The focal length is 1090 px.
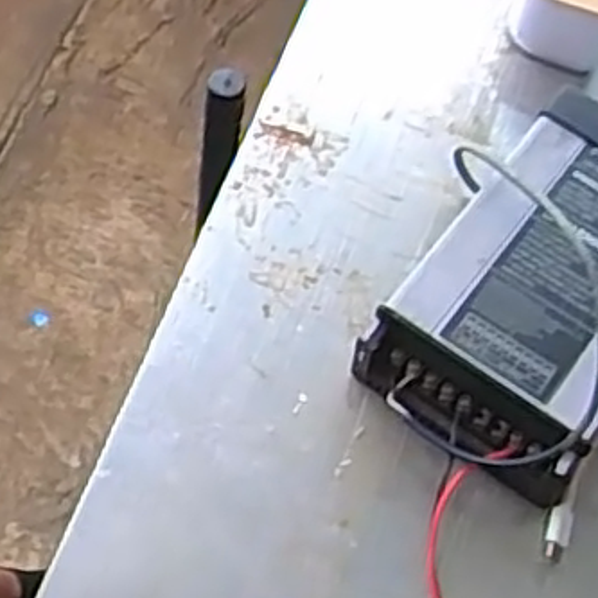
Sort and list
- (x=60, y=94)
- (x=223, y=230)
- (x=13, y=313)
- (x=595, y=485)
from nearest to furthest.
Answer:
(x=595, y=485), (x=223, y=230), (x=13, y=313), (x=60, y=94)

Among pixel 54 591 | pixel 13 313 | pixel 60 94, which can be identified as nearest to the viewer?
pixel 54 591

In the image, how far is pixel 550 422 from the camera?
47.6 cm

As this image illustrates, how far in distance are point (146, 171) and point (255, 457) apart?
1081mm

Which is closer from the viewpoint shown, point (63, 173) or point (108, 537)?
point (108, 537)

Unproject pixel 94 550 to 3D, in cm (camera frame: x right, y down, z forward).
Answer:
(-9.2, 11.3, 48.2)

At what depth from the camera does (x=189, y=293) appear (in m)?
0.553

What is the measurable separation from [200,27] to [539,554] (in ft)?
4.403

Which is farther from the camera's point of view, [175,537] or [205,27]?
[205,27]

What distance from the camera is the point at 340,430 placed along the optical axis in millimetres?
521

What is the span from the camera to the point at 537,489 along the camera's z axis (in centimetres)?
50.9

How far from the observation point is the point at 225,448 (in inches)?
20.11

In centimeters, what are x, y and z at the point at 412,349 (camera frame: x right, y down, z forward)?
(5.3, 2.4, 51.7)

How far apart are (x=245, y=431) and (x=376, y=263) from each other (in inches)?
4.55

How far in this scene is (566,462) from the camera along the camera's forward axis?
1.562 feet

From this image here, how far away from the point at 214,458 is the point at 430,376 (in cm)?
10.9

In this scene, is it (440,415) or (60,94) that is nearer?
(440,415)

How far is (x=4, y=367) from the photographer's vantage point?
137.8cm

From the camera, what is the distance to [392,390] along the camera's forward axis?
0.512m

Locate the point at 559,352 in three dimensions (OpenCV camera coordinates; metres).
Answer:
(0.117, 0.025, 0.494)

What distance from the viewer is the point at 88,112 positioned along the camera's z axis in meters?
1.619

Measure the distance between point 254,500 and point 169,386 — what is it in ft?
0.224

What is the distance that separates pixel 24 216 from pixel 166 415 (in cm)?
105.6
